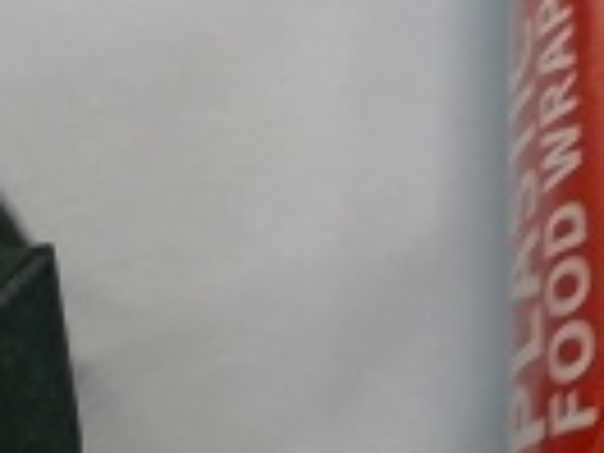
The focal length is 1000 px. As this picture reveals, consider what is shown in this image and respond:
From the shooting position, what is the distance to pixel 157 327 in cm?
20.1

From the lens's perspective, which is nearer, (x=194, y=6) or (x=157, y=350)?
(x=157, y=350)

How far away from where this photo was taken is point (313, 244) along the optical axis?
20.6 centimetres

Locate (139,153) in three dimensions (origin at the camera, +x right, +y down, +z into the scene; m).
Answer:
(-0.034, -0.015, 0.215)

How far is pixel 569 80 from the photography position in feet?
0.543

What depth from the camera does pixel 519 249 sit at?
165mm

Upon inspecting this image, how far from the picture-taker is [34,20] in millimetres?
231

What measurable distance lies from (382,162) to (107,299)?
0.209ft

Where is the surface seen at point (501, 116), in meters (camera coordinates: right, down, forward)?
(0.044, -0.024, 0.218)

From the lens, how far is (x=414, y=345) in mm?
198

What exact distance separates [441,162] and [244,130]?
0.139 feet

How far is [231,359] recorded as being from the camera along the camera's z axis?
19.8 centimetres

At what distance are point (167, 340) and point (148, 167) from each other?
0.124ft

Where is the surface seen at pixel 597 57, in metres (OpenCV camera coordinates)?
(0.048, -0.027, 0.163)

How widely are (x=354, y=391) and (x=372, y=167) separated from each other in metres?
0.049

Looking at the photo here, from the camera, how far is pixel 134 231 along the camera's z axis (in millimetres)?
208

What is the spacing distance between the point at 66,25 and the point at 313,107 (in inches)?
2.31

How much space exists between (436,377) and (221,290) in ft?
0.154

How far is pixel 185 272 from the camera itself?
0.205 meters

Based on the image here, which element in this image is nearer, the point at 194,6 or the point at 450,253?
the point at 450,253
